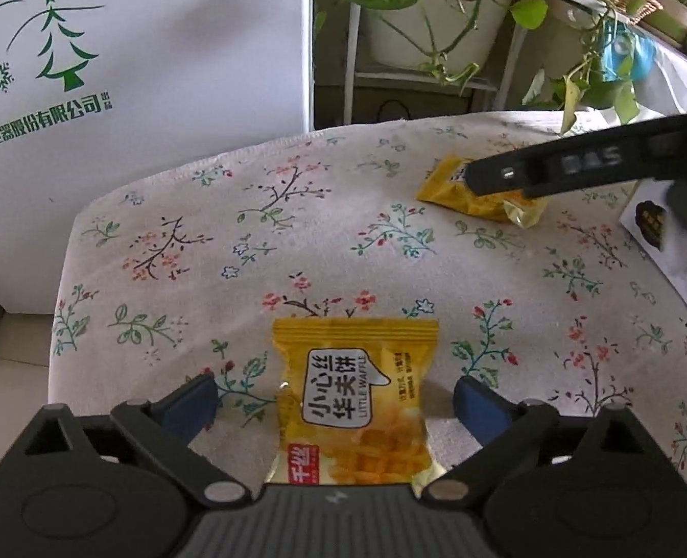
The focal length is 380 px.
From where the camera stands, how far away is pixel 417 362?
146 mm

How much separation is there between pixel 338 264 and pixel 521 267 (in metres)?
0.106

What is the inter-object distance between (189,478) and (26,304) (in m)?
0.590

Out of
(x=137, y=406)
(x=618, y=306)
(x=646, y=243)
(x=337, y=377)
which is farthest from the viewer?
(x=646, y=243)

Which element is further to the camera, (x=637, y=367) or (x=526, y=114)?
(x=526, y=114)

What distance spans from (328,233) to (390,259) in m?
0.039

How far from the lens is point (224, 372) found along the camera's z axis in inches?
6.15

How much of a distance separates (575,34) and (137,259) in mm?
472

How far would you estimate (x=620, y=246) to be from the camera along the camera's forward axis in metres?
0.225

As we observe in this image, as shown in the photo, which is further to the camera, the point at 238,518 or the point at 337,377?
the point at 337,377

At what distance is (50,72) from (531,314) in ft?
1.221

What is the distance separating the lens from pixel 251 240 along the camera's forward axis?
0.211 metres

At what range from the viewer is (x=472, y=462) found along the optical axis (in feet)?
0.221

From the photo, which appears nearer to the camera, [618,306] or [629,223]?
[618,306]

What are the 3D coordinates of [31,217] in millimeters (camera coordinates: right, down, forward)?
(-337, -70, 306)

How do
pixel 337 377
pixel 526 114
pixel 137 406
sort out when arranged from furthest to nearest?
1. pixel 526 114
2. pixel 337 377
3. pixel 137 406

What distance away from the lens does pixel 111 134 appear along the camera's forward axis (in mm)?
255

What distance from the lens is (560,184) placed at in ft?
0.418

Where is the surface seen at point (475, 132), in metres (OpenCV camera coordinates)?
(0.120, -0.132, 0.312)

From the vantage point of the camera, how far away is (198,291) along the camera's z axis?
18.6 centimetres

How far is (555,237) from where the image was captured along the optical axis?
0.224m

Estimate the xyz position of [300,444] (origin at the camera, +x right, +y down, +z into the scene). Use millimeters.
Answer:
(-15, 57, 121)

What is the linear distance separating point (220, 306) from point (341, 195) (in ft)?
0.355
